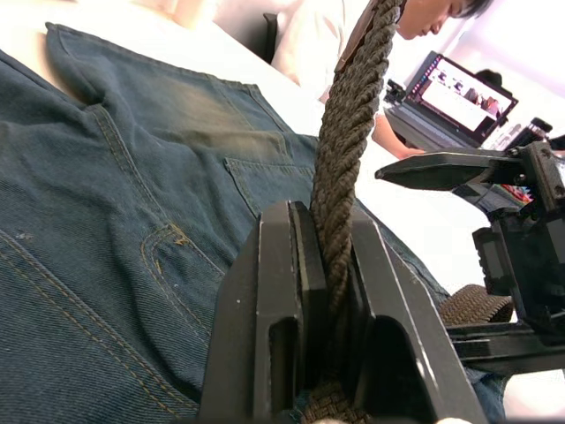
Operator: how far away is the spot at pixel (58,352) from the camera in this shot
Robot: 5.7 in
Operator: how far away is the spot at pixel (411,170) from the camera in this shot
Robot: 6.8 in
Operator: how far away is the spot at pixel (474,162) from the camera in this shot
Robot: 7.0 in
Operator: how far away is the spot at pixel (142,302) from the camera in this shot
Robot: 6.8 in
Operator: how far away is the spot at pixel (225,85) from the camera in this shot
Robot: 19.9 in
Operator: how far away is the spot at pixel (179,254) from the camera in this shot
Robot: 8.2 in
